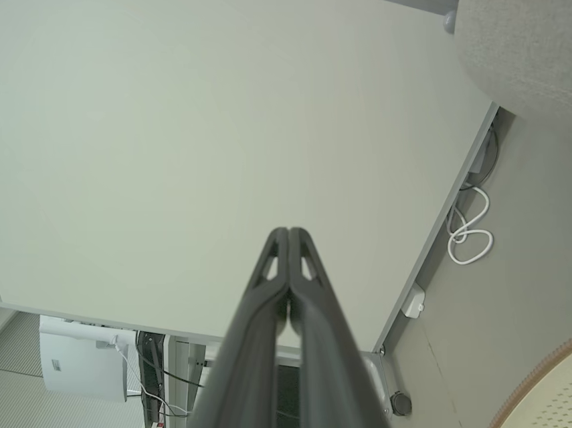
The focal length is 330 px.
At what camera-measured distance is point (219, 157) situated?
738 millimetres

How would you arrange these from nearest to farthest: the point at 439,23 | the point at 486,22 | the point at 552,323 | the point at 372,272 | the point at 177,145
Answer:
the point at 486,22, the point at 552,323, the point at 439,23, the point at 177,145, the point at 372,272

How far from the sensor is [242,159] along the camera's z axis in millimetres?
741

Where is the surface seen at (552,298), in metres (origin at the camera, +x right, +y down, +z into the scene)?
(0.461, 0.147, 0.541)

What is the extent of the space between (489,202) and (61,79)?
957mm

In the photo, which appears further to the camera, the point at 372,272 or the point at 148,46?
the point at 372,272

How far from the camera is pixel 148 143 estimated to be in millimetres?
722

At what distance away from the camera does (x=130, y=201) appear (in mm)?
792

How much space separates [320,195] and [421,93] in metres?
0.306

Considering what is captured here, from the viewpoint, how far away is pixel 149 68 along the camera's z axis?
647 millimetres

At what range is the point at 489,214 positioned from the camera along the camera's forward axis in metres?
0.742

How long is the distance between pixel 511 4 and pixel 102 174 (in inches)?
31.06

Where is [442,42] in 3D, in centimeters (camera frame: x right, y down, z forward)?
(30.0, -33.1, 62.2)

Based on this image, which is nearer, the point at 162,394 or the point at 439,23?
the point at 439,23

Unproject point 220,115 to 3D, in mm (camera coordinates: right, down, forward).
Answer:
(-138, -206, 693)

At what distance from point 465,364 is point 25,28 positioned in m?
1.147

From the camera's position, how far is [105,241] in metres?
0.847

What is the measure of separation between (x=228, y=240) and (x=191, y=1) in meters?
0.520

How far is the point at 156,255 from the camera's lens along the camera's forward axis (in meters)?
0.869

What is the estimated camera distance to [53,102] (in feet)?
2.224

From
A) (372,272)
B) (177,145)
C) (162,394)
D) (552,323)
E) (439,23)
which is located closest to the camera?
(552,323)

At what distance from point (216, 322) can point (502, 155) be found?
0.881m
